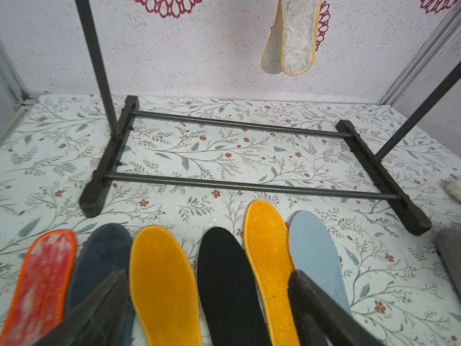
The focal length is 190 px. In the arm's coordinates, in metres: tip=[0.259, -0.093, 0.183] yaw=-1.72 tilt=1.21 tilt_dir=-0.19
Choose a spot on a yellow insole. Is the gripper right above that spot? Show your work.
Yellow insole: at (163, 291)
Going straight down, the gripper lands at: (196, 325)
Error right in the picture: about -0.042 m
Error up in the picture: about 0.031 m
Picture right, in the arm's axes = (cos(yaw), sin(yaw)) = (cos(-1.72), sin(-1.72)) = (-0.149, -0.989)
Picture up, in the arm's axes = (-sin(yaw), cos(yaw)) = (0.989, -0.149)
Move = error right * picture right + error up * picture up = -0.042 * (-0.149, -0.989) + 0.031 * (0.989, -0.149) = (0.037, 0.037) m
New position = tip + move = (0.259, -0.093) + (0.037, 0.037) = (0.296, -0.056) m
Distance to move = sqrt(0.037^2 + 0.037^2) = 0.052 m
Lined up (within 0.02 m)? 0.052 >= 0.02, so no
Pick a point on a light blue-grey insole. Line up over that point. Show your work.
Light blue-grey insole: at (313, 251)
Going straight down, the gripper lands at: (196, 325)
Error right in the picture: about 0.175 m
Error up in the picture: about 0.087 m
Picture right, in the arm's axes = (cos(yaw), sin(yaw)) = (cos(-1.72), sin(-1.72)) = (-0.149, -0.989)
Picture up, in the arm's axes = (-sin(yaw), cos(yaw)) = (0.989, -0.149)
Move = error right * picture right + error up * picture up = 0.175 * (-0.149, -0.989) + 0.087 * (0.989, -0.149) = (0.060, -0.186) m
New position = tip + move = (0.259, -0.093) + (0.060, -0.186) = (0.319, -0.279) m
Distance to move = sqrt(0.060^2 + (-0.186)^2) = 0.195 m
Already lined up (within 0.02 m)? 0.195 >= 0.02, so no
